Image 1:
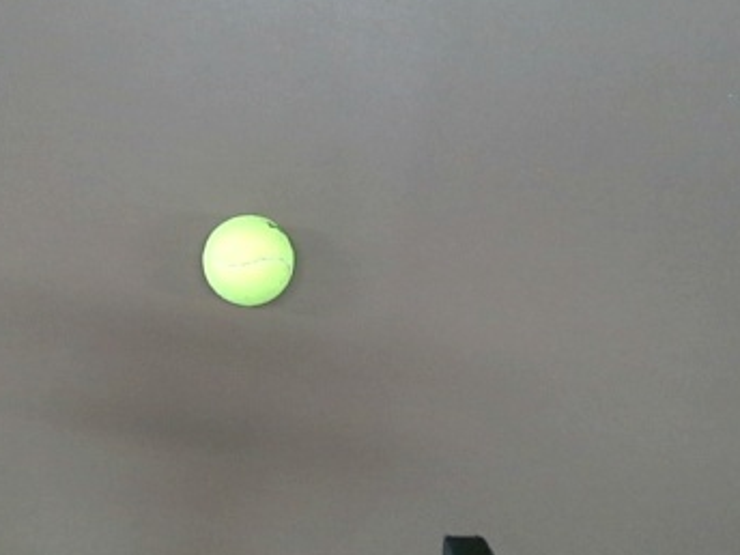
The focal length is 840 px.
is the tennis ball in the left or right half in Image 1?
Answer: left
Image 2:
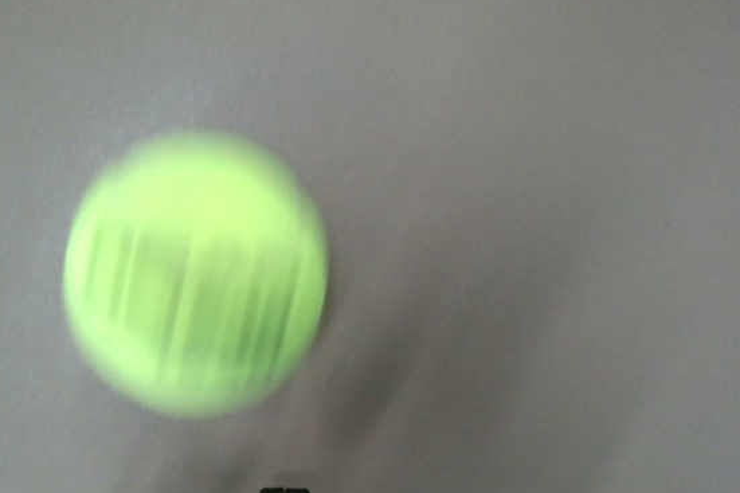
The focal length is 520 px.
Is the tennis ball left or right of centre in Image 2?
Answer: left
